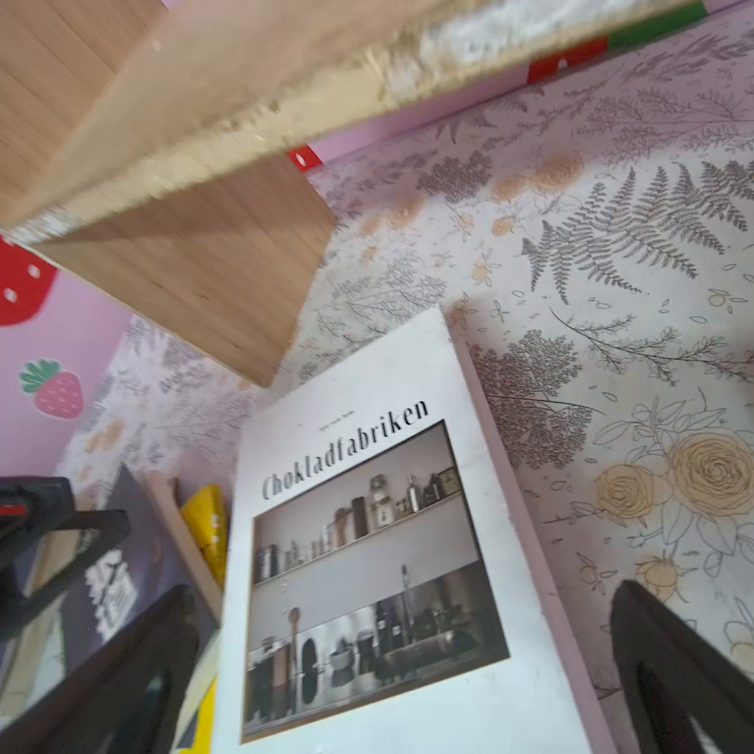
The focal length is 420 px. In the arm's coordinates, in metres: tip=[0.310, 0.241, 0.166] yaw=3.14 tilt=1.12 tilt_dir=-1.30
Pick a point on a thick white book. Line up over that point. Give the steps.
Thick white book: pixel (396, 637)
Where the gripper would land: (526, 634)
Offset right in the image ~ -0.061 m
Offset up in the image ~ 0.001 m
Image right, in the arm's axes = (cos(yaw), sin(yaw)) = (cos(3.14), sin(3.14)) = (-1.000, 0.002)
Image up, in the arm's axes = (-sin(yaw), cos(yaw)) = (-0.002, -1.000)
Move = offset right * image right + offset up * image up = -0.061 * (-1.000, 0.002) + 0.001 * (-0.002, -1.000) = (0.061, -0.001) m
Target = tip + move = (0.310, 0.241) + (0.061, -0.001) = (0.371, 0.240) m
Distance to move = sqrt(0.061**2 + (-0.001)**2) = 0.061 m
Lined up to begin with (within 0.02 m)? 0.061 >= 0.02, so no
